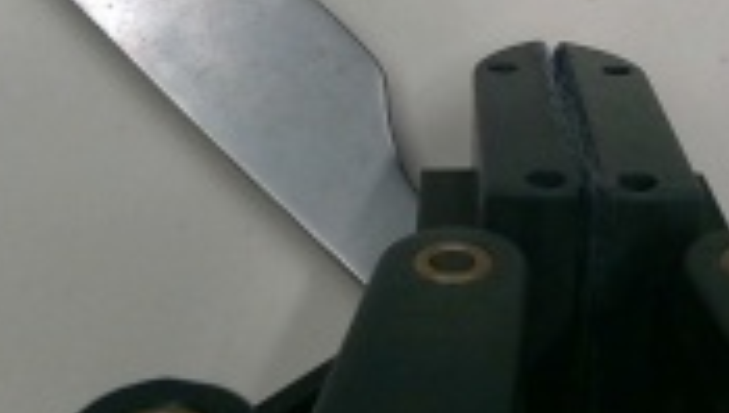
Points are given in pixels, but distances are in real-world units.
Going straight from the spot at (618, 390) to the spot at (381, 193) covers 4.0 cm.
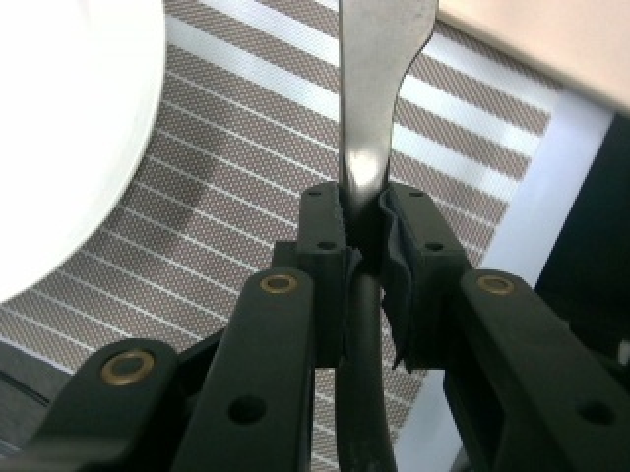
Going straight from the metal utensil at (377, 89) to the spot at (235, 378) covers 7.6 cm.
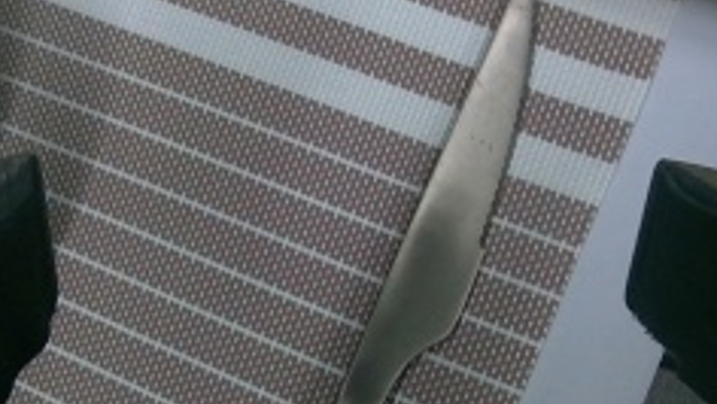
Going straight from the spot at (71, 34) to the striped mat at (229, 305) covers 8.8 cm.
